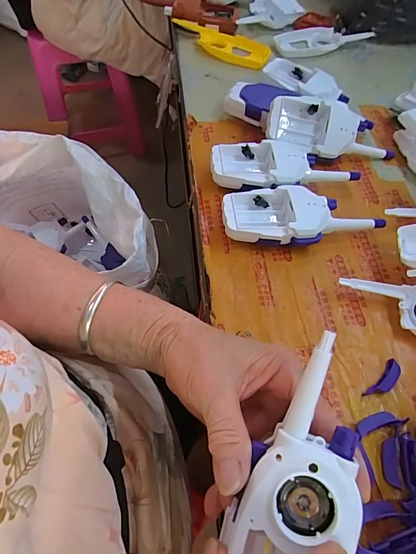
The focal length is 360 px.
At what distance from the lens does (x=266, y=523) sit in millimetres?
180

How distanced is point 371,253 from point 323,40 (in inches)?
16.78

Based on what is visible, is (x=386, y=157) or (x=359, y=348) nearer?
(x=359, y=348)

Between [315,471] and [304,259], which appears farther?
[304,259]

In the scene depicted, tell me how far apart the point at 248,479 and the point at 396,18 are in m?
0.70

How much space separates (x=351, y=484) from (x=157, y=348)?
14.1 centimetres

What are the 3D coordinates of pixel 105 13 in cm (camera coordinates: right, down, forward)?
(-26.9, -69.2, 94.3)

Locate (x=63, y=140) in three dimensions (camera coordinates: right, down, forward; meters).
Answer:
(-0.198, -0.188, 0.494)

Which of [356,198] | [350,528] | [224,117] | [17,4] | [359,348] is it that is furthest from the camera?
[17,4]

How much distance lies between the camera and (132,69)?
1136 mm

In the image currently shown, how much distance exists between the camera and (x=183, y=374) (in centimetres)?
22.4

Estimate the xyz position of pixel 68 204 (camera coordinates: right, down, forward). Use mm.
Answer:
(-267, -139, 688)

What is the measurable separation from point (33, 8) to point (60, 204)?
0.70 m

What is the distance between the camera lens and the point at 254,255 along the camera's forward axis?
36.8 cm

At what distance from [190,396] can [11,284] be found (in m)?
0.16

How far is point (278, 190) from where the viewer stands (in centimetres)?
37.9

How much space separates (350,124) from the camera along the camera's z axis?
425mm

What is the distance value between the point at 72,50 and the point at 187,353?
1.17m

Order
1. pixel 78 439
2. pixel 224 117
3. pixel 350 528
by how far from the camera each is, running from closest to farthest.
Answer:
pixel 350 528 < pixel 78 439 < pixel 224 117

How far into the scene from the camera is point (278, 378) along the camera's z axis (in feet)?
0.73

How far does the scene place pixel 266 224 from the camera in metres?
0.37

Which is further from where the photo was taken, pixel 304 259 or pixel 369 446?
pixel 304 259

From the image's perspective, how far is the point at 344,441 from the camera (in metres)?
0.19
